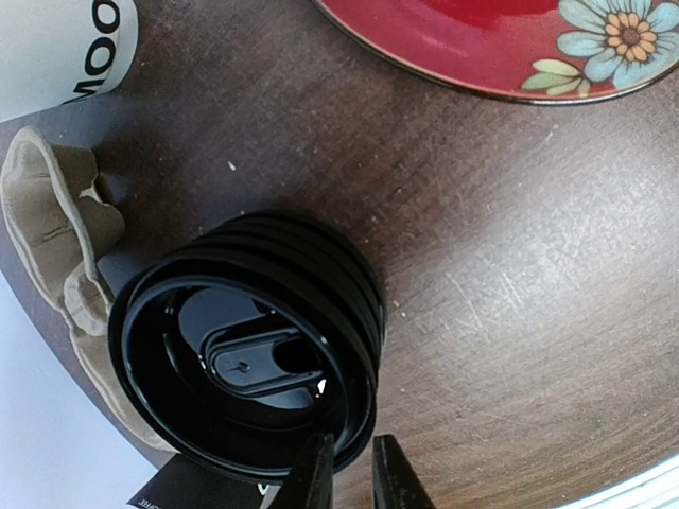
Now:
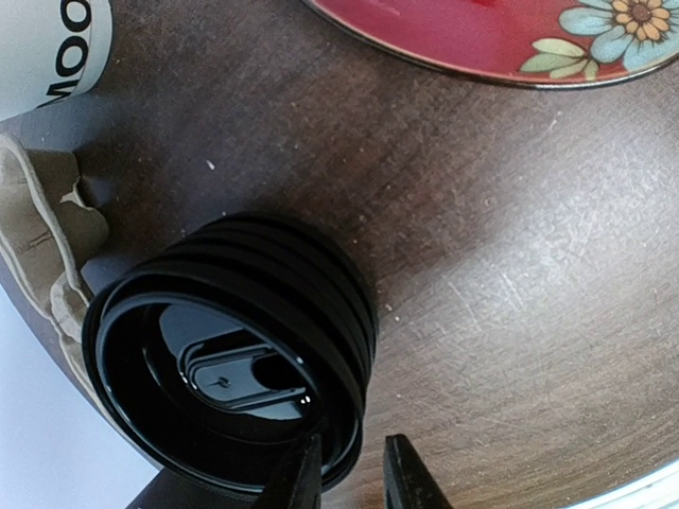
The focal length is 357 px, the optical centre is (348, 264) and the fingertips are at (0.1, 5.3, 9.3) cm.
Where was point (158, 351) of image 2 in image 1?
[176, 339]
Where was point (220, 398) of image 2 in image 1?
[237, 383]
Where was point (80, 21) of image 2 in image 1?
[109, 23]
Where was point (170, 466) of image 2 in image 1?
[185, 451]
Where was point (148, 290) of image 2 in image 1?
[181, 274]
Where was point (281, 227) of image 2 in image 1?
[299, 225]
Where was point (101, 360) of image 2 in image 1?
[126, 342]
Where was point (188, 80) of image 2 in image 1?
[213, 85]
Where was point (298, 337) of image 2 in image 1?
[325, 317]
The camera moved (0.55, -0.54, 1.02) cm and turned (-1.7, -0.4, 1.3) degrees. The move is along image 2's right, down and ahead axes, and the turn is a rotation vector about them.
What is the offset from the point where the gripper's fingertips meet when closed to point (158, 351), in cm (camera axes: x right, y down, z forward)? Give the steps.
In image 1: (176, 339)
Lens distortion: too large to triangulate
Depth by eye ~ 11.5 cm
Right of the camera ~ -6.9 cm
Down from the camera ~ 3.2 cm
From the fingertips = (right, down, depth) - fingertips = (-6.9, 3.2, 11.5) - (0.1, 5.3, 9.3) = (-7.0, -2.1, 2.2) cm
Would the fingertips close on that exact spot? no
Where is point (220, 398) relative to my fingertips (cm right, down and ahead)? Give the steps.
In image 1: (237, 383)
Lens distortion: too large to triangulate
Depth by eye ~ 11.6 cm
Right of the camera ~ -4.6 cm
Down from the camera ~ 4.8 cm
From the fingertips = (right, down, depth) - fingertips = (-4.6, 4.8, 11.6) - (0.1, 5.3, 9.3) = (-4.7, -0.5, 2.3) cm
Would the fingertips close on that exact spot? no
